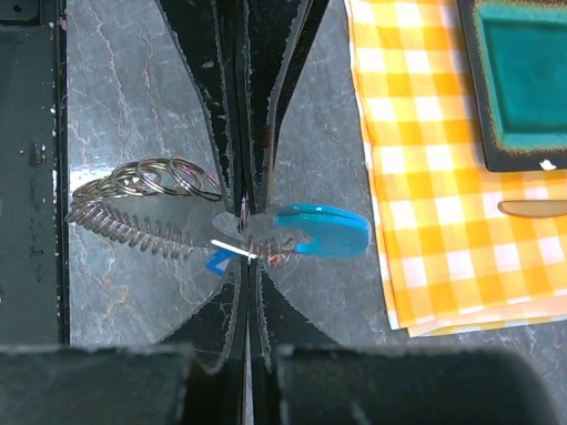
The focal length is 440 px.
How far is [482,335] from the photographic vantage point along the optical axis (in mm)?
402

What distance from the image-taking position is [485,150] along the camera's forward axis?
41.4cm

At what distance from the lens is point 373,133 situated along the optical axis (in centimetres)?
40.2

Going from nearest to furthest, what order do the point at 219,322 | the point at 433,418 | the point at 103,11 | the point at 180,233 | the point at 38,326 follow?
the point at 433,418 → the point at 219,322 → the point at 180,233 → the point at 38,326 → the point at 103,11

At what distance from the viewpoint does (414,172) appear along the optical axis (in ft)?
1.331

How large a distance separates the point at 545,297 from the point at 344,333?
0.202 meters

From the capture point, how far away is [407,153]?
1.337ft

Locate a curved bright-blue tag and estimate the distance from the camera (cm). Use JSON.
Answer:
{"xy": [319, 232], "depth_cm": 16.4}

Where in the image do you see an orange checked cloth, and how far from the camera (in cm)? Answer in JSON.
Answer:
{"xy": [424, 163], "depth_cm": 41.0}

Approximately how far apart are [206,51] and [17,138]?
0.955ft

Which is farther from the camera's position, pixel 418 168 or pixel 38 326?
pixel 418 168

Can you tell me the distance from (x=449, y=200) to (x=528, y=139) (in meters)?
0.107

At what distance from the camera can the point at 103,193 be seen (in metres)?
0.152

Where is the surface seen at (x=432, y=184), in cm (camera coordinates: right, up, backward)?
(13.6, 2.6, -40.9)

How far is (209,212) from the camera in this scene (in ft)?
0.482

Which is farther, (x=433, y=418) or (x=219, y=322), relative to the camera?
(x=219, y=322)

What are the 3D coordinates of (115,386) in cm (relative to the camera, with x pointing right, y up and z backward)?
(-1.3, -1.3, -3.2)

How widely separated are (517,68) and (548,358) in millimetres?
285

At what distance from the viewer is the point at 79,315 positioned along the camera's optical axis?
312 mm

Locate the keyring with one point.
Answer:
(129, 181)
